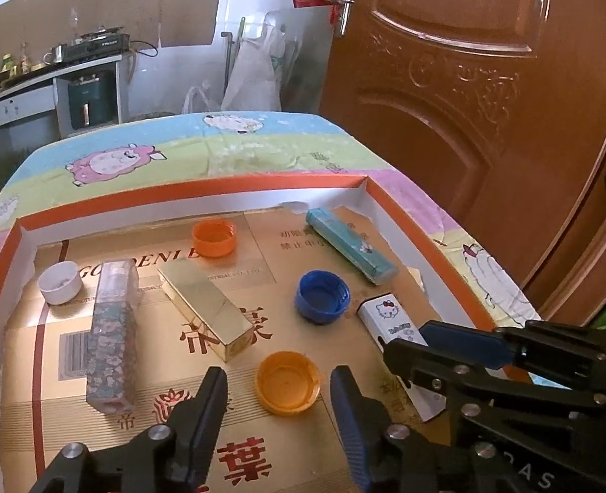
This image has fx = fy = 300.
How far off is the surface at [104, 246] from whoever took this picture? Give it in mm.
About 184 mm from the camera.
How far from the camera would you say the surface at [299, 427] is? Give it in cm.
That's 11.9 cm.
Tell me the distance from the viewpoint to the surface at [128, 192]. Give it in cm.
I'd say 18.8 cm.
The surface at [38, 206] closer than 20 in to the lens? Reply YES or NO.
YES
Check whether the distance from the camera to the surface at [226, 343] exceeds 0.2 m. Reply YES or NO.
NO
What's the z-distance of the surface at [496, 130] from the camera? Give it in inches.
That's 17.9 in.
